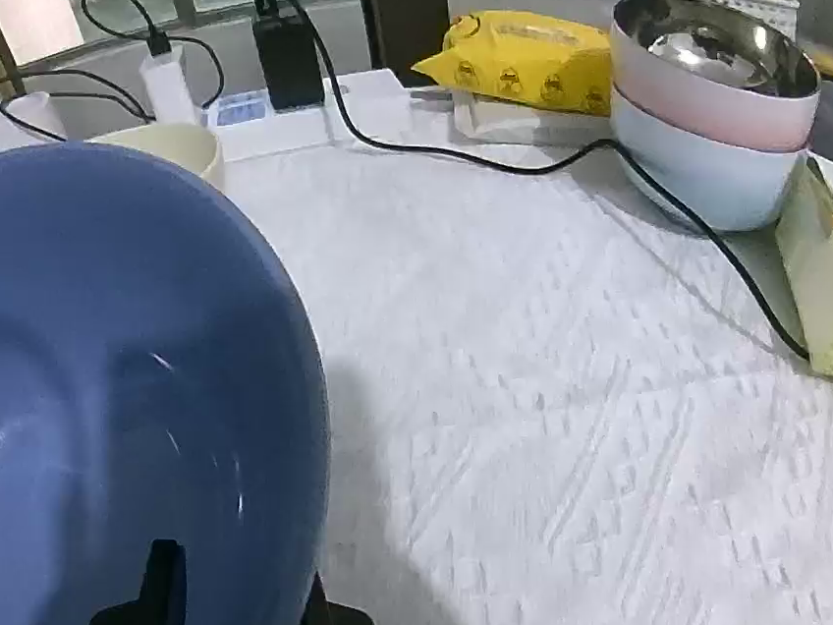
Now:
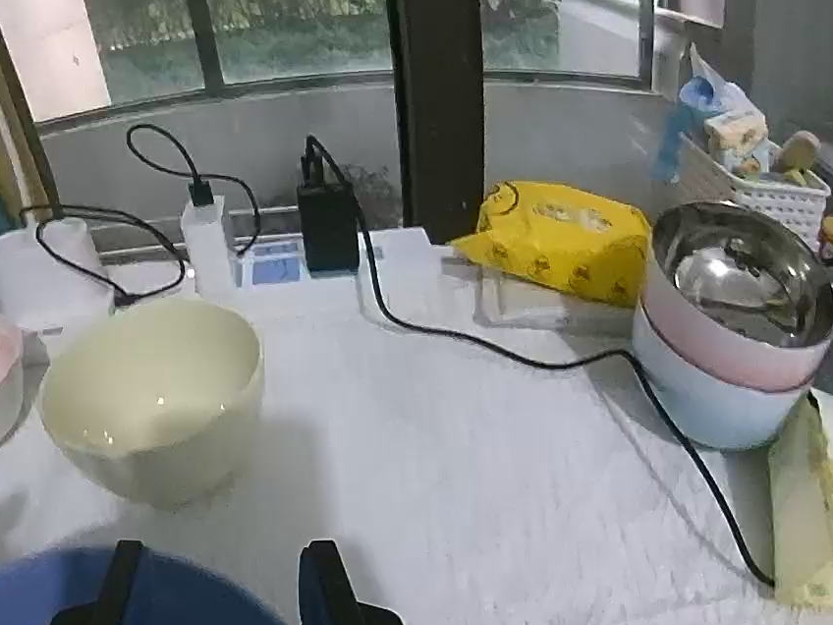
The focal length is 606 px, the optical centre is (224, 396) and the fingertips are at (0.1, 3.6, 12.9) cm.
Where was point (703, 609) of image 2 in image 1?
[737, 381]
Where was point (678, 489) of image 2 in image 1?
[685, 271]
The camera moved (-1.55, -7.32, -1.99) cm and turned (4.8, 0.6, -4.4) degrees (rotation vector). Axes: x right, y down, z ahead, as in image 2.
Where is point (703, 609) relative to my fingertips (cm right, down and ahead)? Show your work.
Match in image 1: (737, 381)
Lens distortion: too large to triangulate
Estimated depth ≈ 20.0 cm
Right of the camera ≈ 22.1 cm
Down from the camera ≈ 9.8 cm
From the fingertips = (right, down, depth) − fingertips = (22.1, 9.8, 20.0) − (0.1, 3.6, 12.9) = (22.0, 6.2, 7.1) cm
Between the fingers? no
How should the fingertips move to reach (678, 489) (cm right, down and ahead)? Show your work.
Match in image 1: (685, 271)
Lens distortion: too large to triangulate
Estimated depth ≈ 25.1 cm
Right of the camera ≈ 24.0 cm
Down from the camera ≈ 4.9 cm
From the fingertips = (right, down, depth) − fingertips = (24.0, 4.9, 25.1) − (0.1, 3.6, 12.9) = (23.9, 1.3, 12.2) cm
Between the fingers? no
